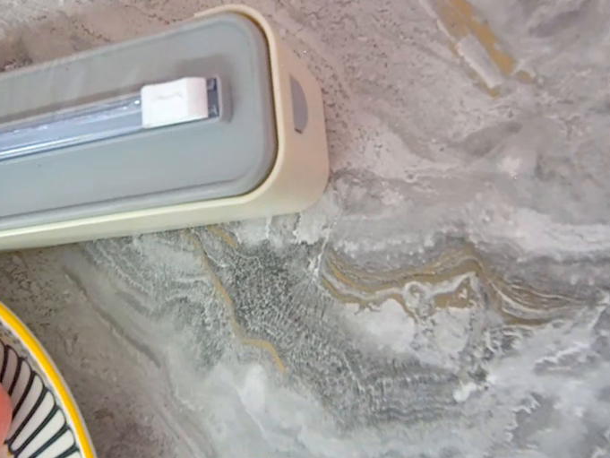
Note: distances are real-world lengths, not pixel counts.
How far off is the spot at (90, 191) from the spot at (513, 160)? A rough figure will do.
~13 centimeters
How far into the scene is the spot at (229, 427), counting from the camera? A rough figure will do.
~23 centimeters
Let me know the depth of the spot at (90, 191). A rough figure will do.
~18 centimeters
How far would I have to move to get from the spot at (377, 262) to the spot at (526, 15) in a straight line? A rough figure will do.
~9 centimeters
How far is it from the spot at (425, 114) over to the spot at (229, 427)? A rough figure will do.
~13 centimeters
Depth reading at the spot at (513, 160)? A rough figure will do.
~20 centimeters
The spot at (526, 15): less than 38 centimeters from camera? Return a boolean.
true
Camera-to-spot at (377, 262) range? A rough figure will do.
~21 centimeters
